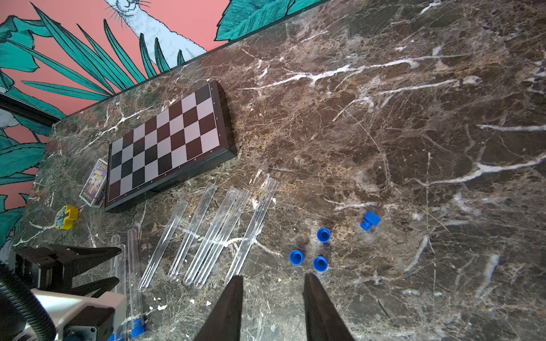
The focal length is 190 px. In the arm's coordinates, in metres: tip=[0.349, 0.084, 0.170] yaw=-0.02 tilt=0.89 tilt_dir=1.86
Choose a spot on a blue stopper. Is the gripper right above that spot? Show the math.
Blue stopper: at (321, 262)
Spot straight below the gripper: (317, 267)
Offset right in the picture: about 0.006 m
Offset up in the picture: about 0.006 m
Picture right, in the arm's axes = (cos(yaw), sin(yaw)) = (cos(-0.02), sin(-0.02)) = (1.000, -0.020)
Picture up, in the arm's axes = (-sin(yaw), cos(yaw)) = (0.020, 1.000)
Move = offset right * picture right + offset up * picture up = 0.006 * (1.000, -0.020) + 0.006 * (0.020, 1.000) = (0.006, 0.006) m
Goal = tip + move = (0.349, 0.084) + (0.006, 0.006) = (0.355, 0.090) m
Length of the move = sqrt(0.006^2 + 0.006^2) = 0.008 m
Lined up (within 0.02 m)? 0.008 < 0.02, so yes
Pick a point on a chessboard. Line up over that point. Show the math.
Chessboard: at (181, 143)
Spot straight below the gripper: (317, 267)
Offset right in the picture: about -0.216 m
Offset up in the picture: about 0.182 m
Picture right, in the arm's axes = (cos(yaw), sin(yaw)) = (cos(-0.02), sin(-0.02)) = (1.000, -0.020)
Picture up, in the arm's axes = (-sin(yaw), cos(yaw)) = (0.020, 1.000)
Move = offset right * picture right + offset up * picture up = -0.216 * (1.000, -0.020) + 0.182 * (0.020, 1.000) = (-0.212, 0.186) m
Goal = tip + move = (0.349, 0.084) + (-0.212, 0.186) = (0.137, 0.270) m
Length of the move = sqrt((-0.212)^2 + 0.186^2) = 0.282 m
Lined up before moving (within 0.02 m)? 0.282 >= 0.02, so no
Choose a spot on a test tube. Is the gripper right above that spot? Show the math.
Test tube: at (181, 206)
Spot straight below the gripper: (317, 267)
Offset right in the picture: about -0.228 m
Offset up in the picture: about 0.085 m
Picture right, in the arm's axes = (cos(yaw), sin(yaw)) = (cos(-0.02), sin(-0.02)) = (1.000, -0.020)
Picture up, in the arm's axes = (-sin(yaw), cos(yaw)) = (0.020, 1.000)
Move = offset right * picture right + offset up * picture up = -0.228 * (1.000, -0.020) + 0.085 * (0.020, 1.000) = (-0.226, 0.090) m
Goal = tip + move = (0.349, 0.084) + (-0.226, 0.090) = (0.123, 0.174) m
Length of the move = sqrt((-0.226)^2 + 0.090^2) = 0.243 m
Lined up (within 0.02 m)? 0.243 >= 0.02, so no
